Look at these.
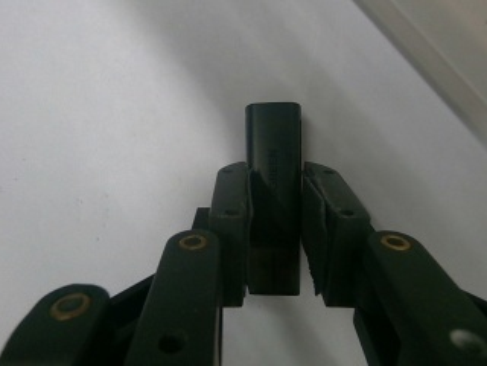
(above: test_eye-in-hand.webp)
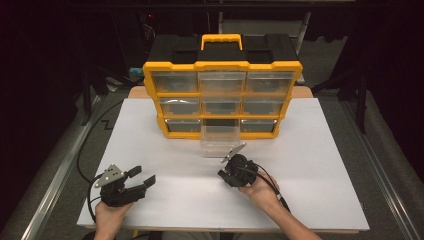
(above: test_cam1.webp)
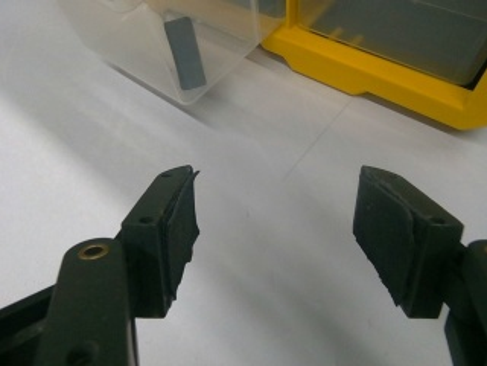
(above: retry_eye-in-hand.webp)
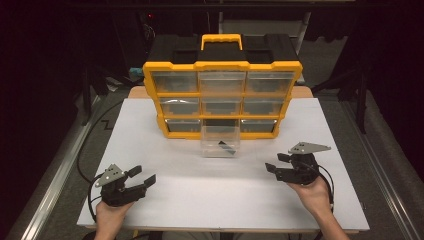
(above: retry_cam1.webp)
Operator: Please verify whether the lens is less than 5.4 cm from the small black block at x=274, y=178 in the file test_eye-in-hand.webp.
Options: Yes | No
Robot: No
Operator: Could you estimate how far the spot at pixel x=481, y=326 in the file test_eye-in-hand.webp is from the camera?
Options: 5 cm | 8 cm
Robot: 5 cm
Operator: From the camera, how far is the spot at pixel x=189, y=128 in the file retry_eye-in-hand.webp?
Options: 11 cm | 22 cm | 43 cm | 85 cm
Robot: 22 cm
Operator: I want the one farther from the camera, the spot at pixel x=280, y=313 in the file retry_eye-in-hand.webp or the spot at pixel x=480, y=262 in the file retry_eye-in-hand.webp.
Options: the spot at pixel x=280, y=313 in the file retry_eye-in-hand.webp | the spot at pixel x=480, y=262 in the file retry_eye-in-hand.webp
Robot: the spot at pixel x=280, y=313 in the file retry_eye-in-hand.webp
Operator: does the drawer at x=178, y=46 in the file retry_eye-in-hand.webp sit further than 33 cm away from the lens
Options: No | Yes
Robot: No
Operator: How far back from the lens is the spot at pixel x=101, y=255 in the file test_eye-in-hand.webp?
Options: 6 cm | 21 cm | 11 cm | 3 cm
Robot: 11 cm
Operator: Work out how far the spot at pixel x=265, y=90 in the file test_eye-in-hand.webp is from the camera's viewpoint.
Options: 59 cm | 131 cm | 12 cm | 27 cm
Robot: 12 cm
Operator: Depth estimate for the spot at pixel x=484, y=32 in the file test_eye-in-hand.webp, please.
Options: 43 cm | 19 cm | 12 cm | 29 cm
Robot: 12 cm
